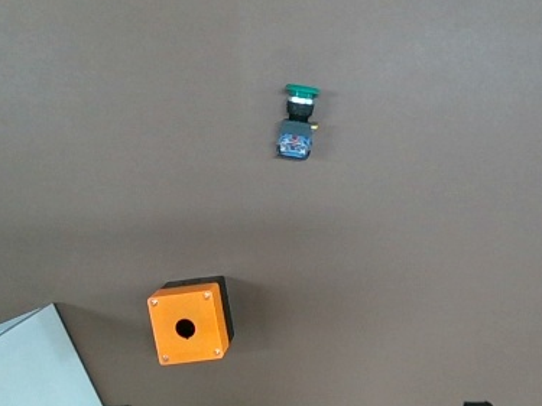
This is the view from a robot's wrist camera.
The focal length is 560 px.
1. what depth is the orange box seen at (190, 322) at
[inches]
Approx. 24.6 in.
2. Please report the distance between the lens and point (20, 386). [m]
Approx. 0.584 m.
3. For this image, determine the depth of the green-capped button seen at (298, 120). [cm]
Approx. 61.3 cm.
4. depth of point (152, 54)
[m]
Approx. 0.645 m.
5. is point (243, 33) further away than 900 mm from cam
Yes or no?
No.
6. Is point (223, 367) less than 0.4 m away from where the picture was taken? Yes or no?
No.
